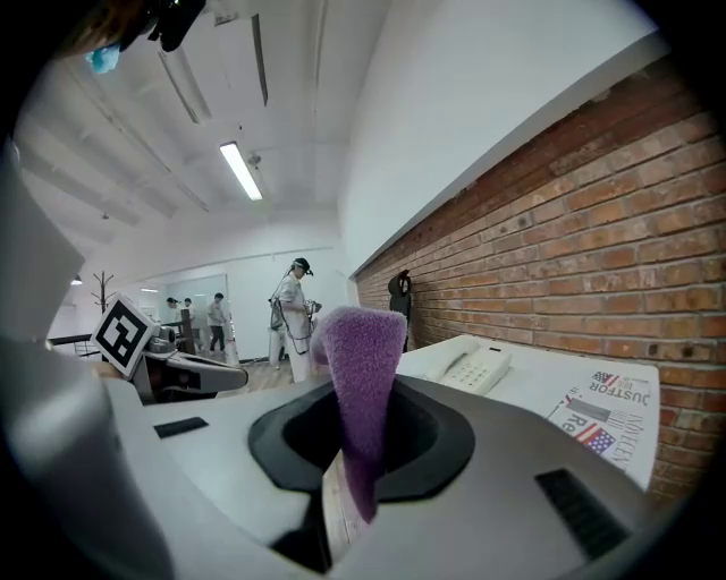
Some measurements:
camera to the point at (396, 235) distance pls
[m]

Approximately 1.21 m

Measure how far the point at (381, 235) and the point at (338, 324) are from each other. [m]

Approximately 1.40 m

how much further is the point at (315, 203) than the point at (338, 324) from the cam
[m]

Approximately 3.30 m

